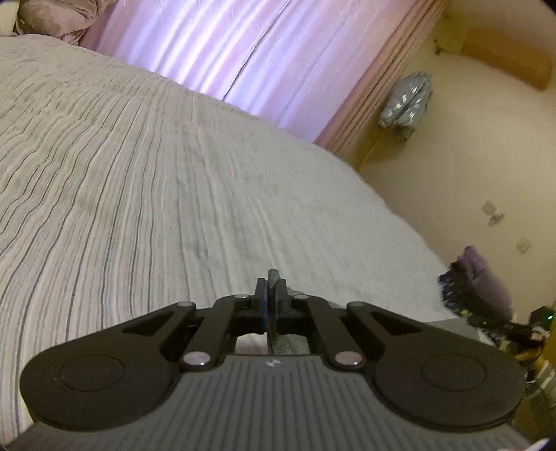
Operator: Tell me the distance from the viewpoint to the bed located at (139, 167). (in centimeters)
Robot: Depth: 33.0 cm.
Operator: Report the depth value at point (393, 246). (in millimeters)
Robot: Somewhere near 737 mm.
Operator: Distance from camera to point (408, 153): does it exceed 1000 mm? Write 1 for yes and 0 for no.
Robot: 1
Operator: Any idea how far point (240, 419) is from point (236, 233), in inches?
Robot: Close to 11.9 in.
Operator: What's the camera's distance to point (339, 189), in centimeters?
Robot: That's 88.7 cm.
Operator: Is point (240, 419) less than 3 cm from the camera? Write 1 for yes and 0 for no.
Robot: 0
